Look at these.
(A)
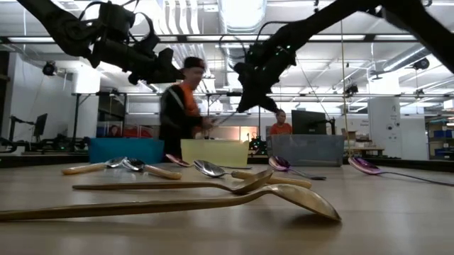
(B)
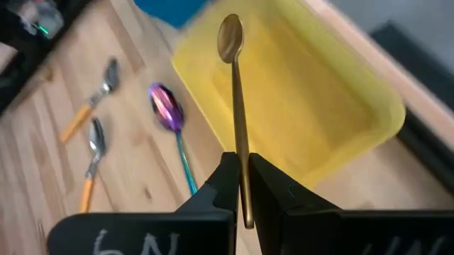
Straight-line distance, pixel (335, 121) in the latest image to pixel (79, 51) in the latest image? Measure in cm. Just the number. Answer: 45.4
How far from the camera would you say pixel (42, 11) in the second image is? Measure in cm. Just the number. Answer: 44.6
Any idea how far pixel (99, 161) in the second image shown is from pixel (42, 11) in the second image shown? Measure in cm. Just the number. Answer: 33.2
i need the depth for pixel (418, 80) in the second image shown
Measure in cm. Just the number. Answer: 19.9
